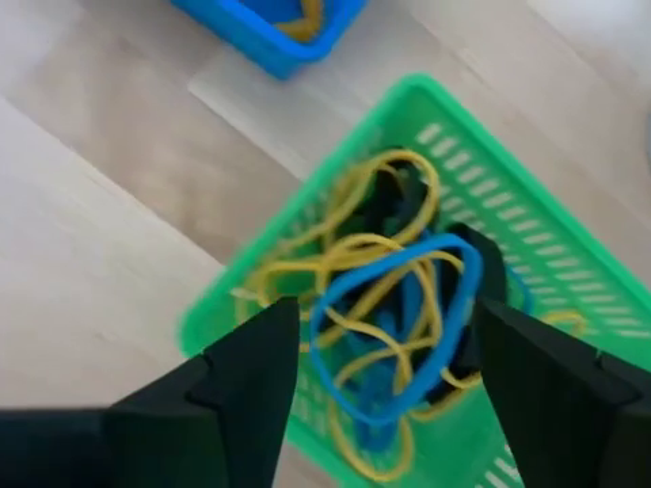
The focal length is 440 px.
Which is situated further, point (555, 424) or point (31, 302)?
point (31, 302)

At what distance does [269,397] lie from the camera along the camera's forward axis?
77 millimetres

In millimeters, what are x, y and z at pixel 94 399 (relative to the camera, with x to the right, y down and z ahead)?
(-89, 60, 174)

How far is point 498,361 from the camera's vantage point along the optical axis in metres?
0.091

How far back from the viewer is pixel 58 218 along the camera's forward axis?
6.92 inches

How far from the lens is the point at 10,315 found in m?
0.172

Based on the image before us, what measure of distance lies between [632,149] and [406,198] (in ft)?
0.489

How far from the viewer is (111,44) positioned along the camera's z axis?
182 mm

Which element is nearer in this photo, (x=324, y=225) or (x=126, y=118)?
(x=324, y=225)

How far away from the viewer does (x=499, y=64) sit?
20.6cm

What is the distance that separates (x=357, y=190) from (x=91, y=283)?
11.1cm

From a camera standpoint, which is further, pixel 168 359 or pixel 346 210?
pixel 168 359

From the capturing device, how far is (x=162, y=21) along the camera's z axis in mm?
185

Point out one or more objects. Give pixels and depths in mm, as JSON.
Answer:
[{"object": "green slotted basket", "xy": [556, 298], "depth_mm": 181}]

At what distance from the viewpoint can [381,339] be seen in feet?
0.469

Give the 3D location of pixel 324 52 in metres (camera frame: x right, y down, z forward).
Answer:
(0.000, -0.059, 0.135)

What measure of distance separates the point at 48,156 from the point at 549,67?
0.745ft

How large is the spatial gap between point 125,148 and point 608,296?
195 millimetres
